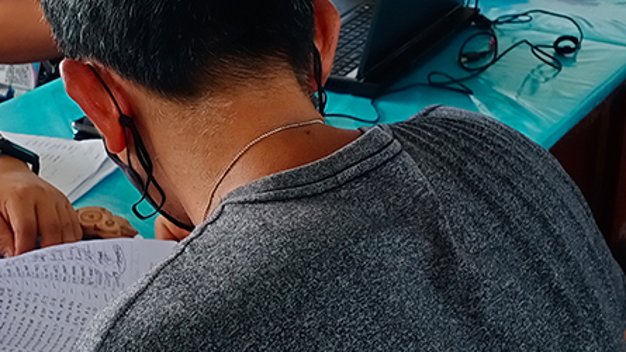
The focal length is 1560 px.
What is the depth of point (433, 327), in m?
0.88
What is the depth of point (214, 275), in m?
0.86
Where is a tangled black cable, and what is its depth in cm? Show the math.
Location: (495, 51)
Endpoints: (428, 73), (581, 26)
Size in the image = √((581 − 428)² + (73 − 26)²) = 160 px
Physical size ≈ 18.7 cm
Distance = focal length × physical size / size in the image = 1560 × 18.7 / 160 = 182.3 cm
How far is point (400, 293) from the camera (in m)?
0.88
